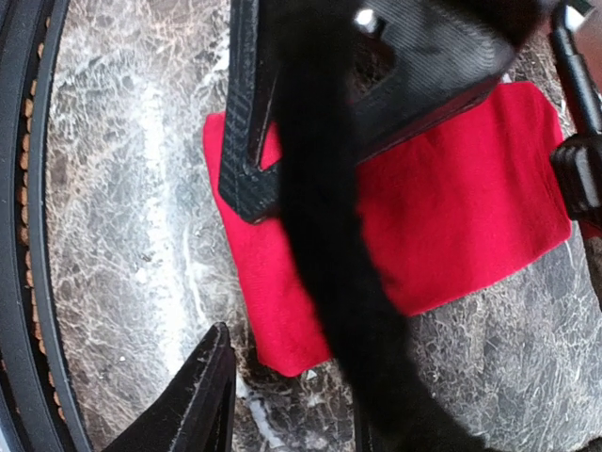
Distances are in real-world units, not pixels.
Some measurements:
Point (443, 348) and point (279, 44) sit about 123 mm from each other.
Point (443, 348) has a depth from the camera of 116 mm.
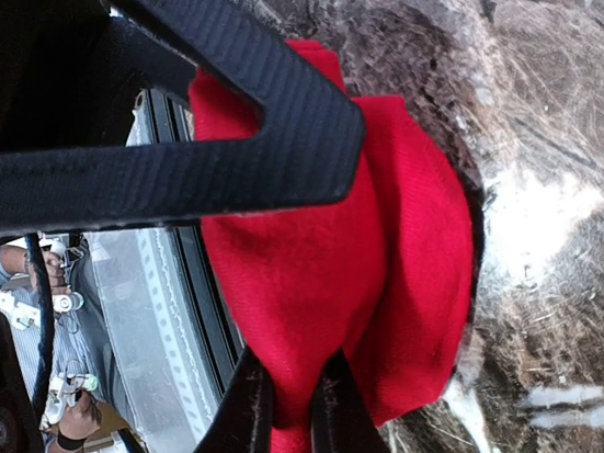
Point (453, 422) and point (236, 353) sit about 105 mm from each other.
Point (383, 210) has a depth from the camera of 72 mm.
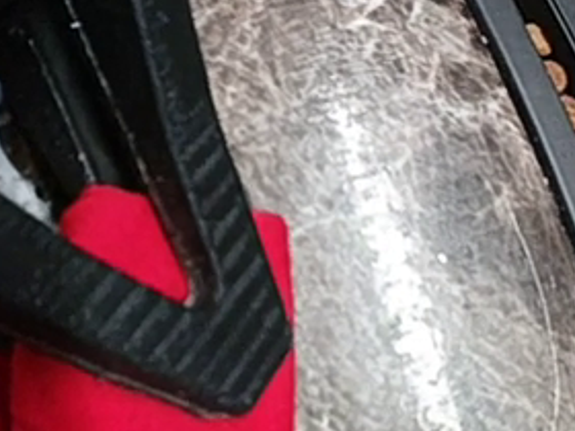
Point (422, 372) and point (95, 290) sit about 60 mm from each other.
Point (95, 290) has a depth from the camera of 74 mm.
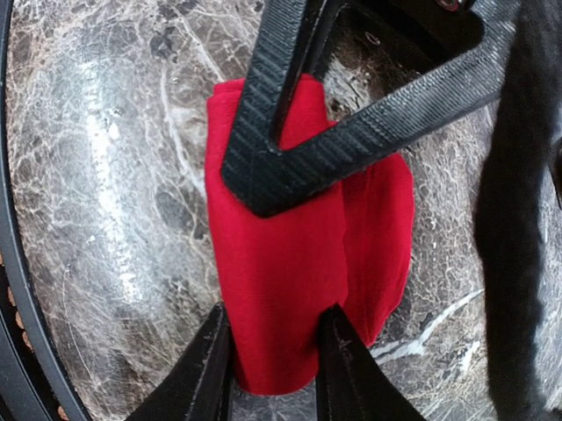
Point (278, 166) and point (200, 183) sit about 35 mm from each other.
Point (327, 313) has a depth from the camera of 72 mm.
